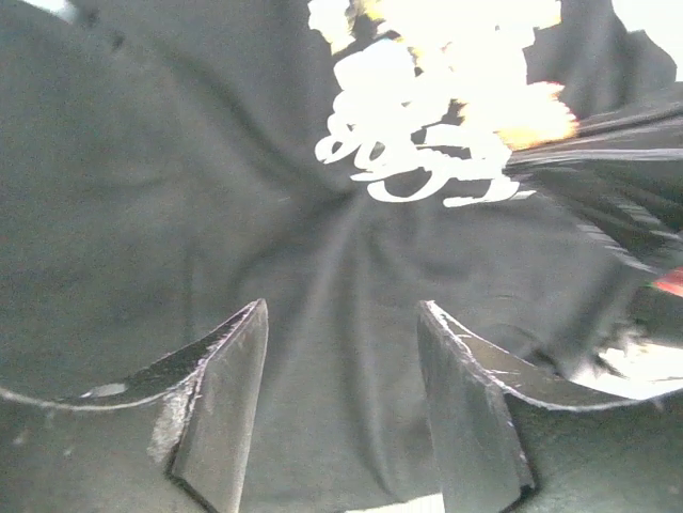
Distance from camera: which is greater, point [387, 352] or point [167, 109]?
Point [387, 352].
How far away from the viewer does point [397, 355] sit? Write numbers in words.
Twenty-eight centimetres.
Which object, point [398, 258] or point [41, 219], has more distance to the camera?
Point [398, 258].
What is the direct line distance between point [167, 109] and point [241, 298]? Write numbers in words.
Ten centimetres.
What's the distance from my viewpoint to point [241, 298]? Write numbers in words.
Twenty-one centimetres.
